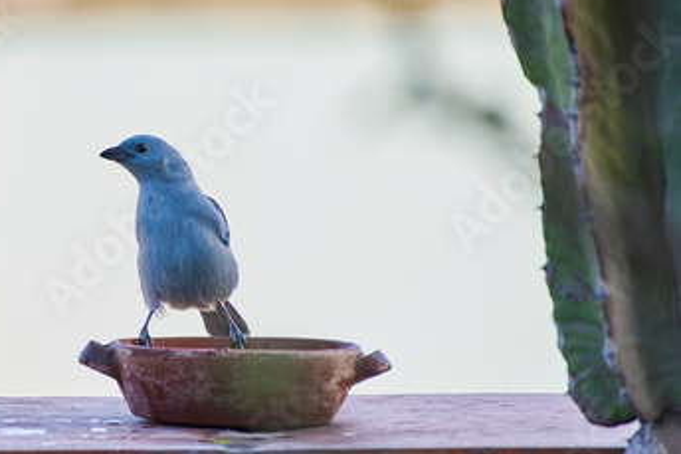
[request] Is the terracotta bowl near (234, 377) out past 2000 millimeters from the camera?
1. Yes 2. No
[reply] 2
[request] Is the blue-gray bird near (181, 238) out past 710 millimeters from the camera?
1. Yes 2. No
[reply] 1
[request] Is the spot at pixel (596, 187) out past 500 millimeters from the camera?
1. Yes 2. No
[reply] 1
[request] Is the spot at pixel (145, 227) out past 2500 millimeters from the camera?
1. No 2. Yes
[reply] 1
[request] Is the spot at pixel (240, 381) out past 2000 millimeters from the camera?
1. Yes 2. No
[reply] 2
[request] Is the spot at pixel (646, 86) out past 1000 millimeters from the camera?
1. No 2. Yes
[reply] 1
